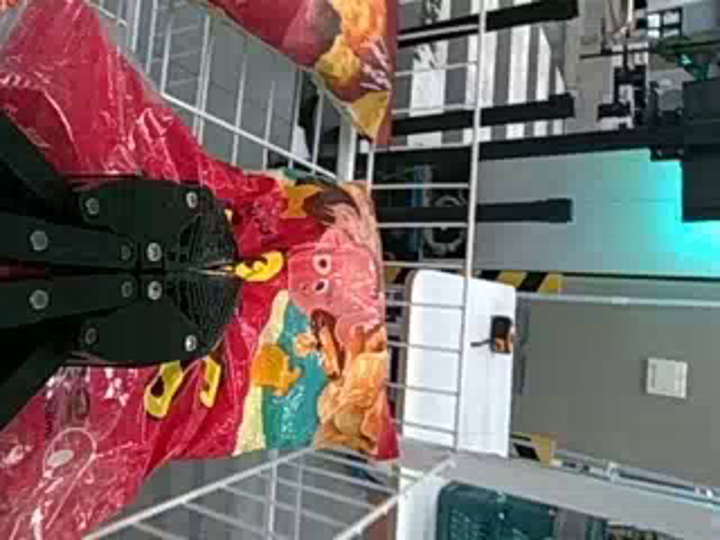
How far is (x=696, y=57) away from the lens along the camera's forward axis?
5.47 meters

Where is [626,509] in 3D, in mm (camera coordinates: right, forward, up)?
(138, 240, -124)

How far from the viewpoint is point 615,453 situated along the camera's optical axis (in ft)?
5.42

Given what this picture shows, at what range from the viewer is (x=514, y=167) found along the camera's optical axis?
1.87 meters

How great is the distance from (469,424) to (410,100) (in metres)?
1.58

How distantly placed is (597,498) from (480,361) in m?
0.76

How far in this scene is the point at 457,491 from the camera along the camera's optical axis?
829mm

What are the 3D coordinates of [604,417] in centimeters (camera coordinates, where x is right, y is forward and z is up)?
(87.8, 168.3, -53.2)

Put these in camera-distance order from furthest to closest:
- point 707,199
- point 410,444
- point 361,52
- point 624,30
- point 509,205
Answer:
point 624,30
point 509,205
point 707,199
point 410,444
point 361,52

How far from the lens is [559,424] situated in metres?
1.77

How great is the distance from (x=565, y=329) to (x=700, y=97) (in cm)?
98.2

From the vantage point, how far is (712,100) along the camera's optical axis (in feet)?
3.33

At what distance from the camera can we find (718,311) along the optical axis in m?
1.52

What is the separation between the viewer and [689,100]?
104.6cm

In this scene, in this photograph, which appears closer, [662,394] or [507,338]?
[507,338]

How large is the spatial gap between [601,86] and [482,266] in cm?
664.2

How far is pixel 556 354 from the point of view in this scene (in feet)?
5.92

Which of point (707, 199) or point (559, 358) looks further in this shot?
point (559, 358)

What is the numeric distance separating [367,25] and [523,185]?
1.72 meters

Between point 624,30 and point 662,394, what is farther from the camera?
point 624,30

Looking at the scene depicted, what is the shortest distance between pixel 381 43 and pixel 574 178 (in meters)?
1.67

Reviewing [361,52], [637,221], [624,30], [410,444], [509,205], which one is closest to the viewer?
[361,52]

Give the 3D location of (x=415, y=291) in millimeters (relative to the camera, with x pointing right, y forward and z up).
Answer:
(86, 750, -33)
